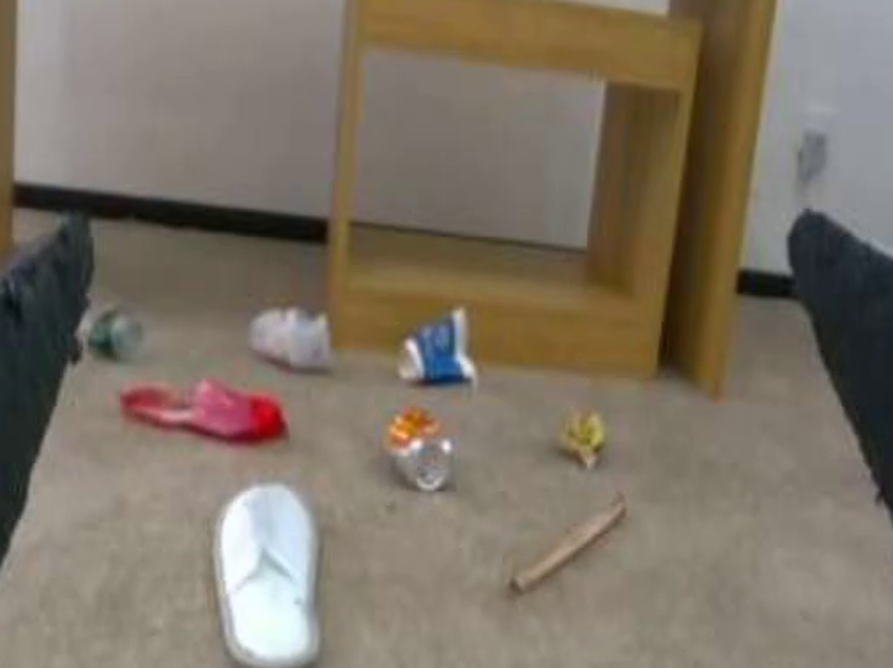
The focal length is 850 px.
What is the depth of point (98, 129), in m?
1.952
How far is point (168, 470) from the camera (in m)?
1.018
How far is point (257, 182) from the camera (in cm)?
199.4
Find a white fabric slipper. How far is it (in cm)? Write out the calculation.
Pixel: (266, 531)
Edge pixels: (217, 579), (314, 578)
Size in the image = √((314 - 217)² + (579 - 578)²) = 97 px
Actual size ≈ 9.5 cm
Distance from the camera = focal length · actual size / size in the image = 850 · 9.5 / 97 = 83.2 cm
